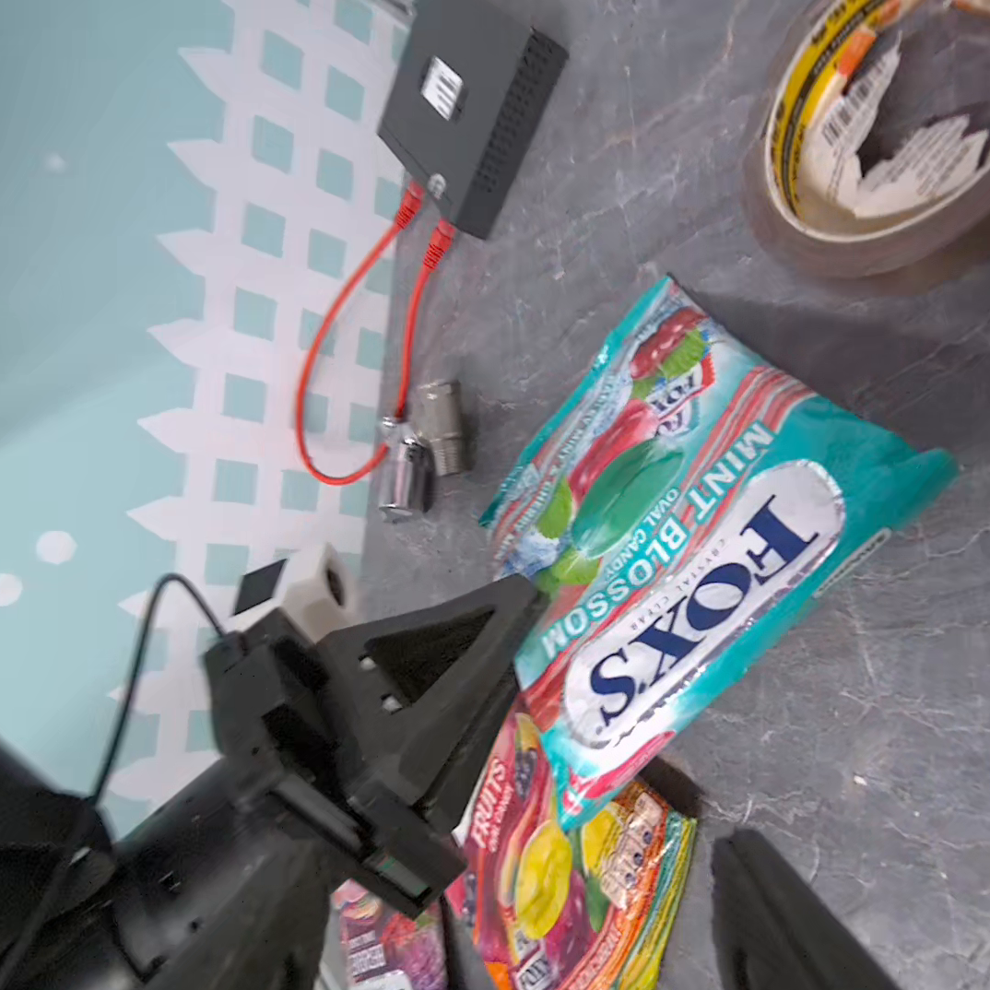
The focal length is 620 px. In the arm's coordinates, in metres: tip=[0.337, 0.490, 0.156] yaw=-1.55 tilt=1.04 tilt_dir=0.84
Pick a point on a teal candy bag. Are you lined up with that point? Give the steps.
Teal candy bag: pixel (699, 493)
Spot straight below the gripper: (902, 774)
Gap right in the picture ≈ -0.033 m
Gap up in the picture ≈ 0.079 m
Picture right, in the arm's axes = (cos(yaw), sin(yaw)) = (cos(-1.55), sin(-1.55)) = (0.021, -1.000)
Picture up, in the arm's axes = (-sin(yaw), cos(yaw)) = (1.000, 0.021)
Move = gap right × picture right + gap up × picture up = -0.033 × (0.021, -1.000) + 0.079 × (1.000, 0.021) = (0.078, 0.035) m
Goal = tip + move = (0.337, 0.490) + (0.078, 0.035) = (0.415, 0.525) m
Distance to move = √(0.078² + 0.035²) = 0.085 m
Lined up (within 0.02 m)? 0.085 ≥ 0.02, so no
